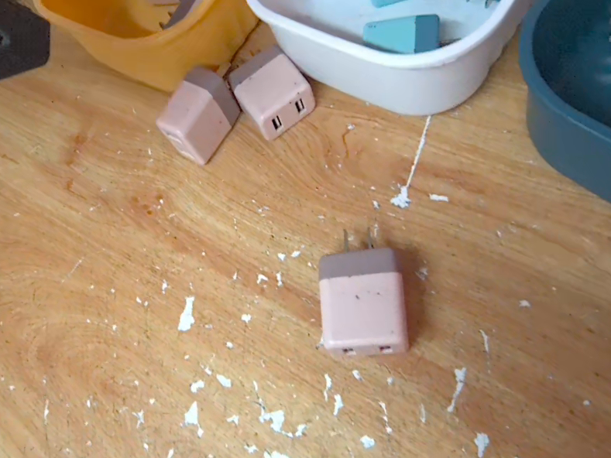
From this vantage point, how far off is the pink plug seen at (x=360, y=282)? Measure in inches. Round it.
I'd say 10 inches.
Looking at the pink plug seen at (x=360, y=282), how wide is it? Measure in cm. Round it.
Probably around 4 centimetres.
